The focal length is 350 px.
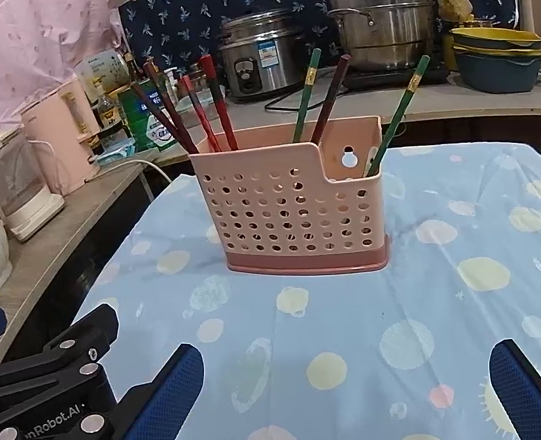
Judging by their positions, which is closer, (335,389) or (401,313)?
(335,389)

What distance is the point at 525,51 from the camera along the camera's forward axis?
0.570 m

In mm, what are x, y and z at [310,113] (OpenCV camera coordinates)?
(85, -243, 783)

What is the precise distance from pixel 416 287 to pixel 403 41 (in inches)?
27.53

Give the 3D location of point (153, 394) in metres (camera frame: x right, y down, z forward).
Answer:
(-0.033, 0.045, 0.084)

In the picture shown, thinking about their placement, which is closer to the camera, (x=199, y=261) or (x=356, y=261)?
(x=356, y=261)

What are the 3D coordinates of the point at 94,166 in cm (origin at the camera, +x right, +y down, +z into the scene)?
(-45.2, -13.8, 81.6)

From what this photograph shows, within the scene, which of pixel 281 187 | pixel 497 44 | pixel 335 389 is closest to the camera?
pixel 335 389

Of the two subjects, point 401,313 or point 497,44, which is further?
point 497,44

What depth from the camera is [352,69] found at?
878 millimetres

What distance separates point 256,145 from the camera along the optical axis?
15.03 inches

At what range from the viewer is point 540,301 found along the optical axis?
248 mm

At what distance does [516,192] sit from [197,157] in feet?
1.318

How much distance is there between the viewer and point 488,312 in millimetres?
260

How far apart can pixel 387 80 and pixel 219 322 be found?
729mm

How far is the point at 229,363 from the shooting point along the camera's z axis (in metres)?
0.305

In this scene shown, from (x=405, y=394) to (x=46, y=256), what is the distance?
0.575 m

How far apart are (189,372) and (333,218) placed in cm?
25.1

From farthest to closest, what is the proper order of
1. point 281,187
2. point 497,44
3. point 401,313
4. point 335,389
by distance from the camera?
point 497,44 > point 281,187 > point 401,313 > point 335,389

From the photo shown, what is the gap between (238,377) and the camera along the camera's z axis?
0.291 m

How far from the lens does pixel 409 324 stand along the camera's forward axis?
28.1cm

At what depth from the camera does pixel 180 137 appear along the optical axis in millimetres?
336

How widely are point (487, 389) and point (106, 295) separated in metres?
0.454
